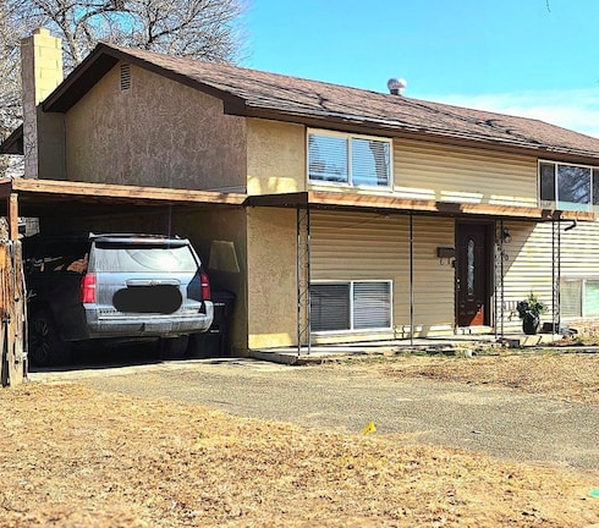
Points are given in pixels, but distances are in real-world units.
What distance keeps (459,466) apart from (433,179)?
11765 mm

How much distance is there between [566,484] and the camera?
5.79m

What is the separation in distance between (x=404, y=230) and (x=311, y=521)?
40.6ft

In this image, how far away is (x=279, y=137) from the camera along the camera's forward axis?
49.5 ft

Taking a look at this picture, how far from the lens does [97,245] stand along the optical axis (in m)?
11.7

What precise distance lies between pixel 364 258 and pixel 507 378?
5.35 m

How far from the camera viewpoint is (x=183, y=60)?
58.5 ft

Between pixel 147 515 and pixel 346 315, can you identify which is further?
pixel 346 315

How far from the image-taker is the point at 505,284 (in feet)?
61.4

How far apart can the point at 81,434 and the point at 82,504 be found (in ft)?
7.53

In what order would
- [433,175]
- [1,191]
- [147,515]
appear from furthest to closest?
1. [433,175]
2. [1,191]
3. [147,515]

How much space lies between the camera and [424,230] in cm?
1728

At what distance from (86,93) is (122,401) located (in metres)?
11.4

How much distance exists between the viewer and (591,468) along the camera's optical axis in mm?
6286

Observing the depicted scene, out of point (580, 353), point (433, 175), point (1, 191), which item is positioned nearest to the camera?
point (1, 191)

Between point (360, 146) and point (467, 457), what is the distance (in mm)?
10364

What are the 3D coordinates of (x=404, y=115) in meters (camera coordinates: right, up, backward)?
(2.14, 3.04, -17.62)

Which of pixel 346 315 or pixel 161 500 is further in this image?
pixel 346 315

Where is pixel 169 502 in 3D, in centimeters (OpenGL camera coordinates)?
(-80, -146, -525)

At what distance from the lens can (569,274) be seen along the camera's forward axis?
20.0m

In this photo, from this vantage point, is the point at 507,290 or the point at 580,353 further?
the point at 507,290

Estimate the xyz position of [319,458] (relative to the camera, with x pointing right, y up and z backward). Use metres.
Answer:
(0.15, -1.47, -6.45)

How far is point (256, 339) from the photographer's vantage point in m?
14.6
